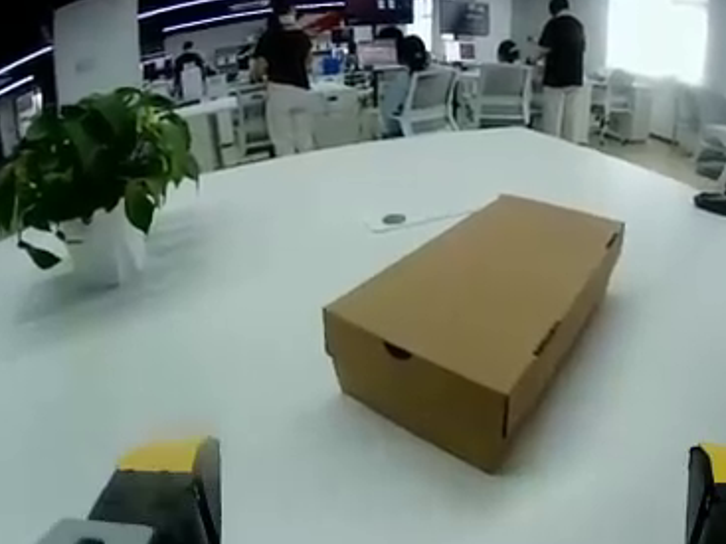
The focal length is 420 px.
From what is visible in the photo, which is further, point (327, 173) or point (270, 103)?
point (270, 103)

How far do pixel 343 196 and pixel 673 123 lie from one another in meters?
4.59

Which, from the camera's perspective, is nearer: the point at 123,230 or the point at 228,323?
the point at 228,323

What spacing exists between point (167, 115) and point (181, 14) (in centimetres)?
621.3

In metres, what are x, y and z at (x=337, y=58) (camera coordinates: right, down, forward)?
(-0.442, -2.701, 4.859)

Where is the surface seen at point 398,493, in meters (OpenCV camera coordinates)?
(0.018, 0.158, 0.268)

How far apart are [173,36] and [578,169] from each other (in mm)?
6441

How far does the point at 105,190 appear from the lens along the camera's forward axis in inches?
19.29

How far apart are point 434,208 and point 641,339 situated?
42.3 cm

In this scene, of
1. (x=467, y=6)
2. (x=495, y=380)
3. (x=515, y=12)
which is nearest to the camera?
(x=495, y=380)

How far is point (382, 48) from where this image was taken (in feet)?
10.12

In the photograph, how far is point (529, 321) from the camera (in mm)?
272

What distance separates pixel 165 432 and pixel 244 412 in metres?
0.08

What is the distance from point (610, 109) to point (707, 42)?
1.45 metres

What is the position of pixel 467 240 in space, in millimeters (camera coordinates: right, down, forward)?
(100, -30, 388)

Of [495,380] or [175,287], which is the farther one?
[175,287]

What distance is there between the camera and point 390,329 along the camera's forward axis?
28.5 cm

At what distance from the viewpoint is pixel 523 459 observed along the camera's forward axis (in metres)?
0.27

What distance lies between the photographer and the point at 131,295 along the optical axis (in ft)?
1.82

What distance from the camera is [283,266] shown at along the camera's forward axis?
582mm

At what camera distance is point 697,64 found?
296.8 centimetres

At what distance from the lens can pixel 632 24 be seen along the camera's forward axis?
3.53 metres

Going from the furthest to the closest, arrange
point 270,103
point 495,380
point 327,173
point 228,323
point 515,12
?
point 515,12
point 270,103
point 327,173
point 228,323
point 495,380
